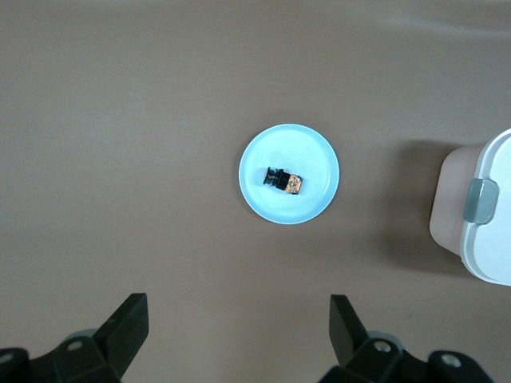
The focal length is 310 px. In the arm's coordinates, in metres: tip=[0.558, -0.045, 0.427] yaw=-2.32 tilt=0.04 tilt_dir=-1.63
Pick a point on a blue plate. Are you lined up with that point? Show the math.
Blue plate: pixel (293, 148)
Spot straight below the gripper: (247, 212)
Gap right in the image ≈ 0.090 m
Gap up in the image ≈ 0.121 m
Image right, in the arm's axes = (cos(yaw), sin(yaw)) = (cos(-2.32), sin(-2.32)) = (-0.681, -0.732)
Image up, in the arm's axes = (-sin(yaw), cos(yaw)) = (0.732, -0.681)
Move = gap right · image right + gap up · image up = 0.090 · (-0.681, -0.732) + 0.121 · (0.732, -0.681) = (0.027, -0.148) m
Target = tip + move = (0.558, -0.045) + (0.027, -0.148) = (0.585, -0.193) m
Length of the move = √(0.027² + (-0.148)²) = 0.150 m
Lined up (within 0.02 m)? 0.150 ≥ 0.02, so no
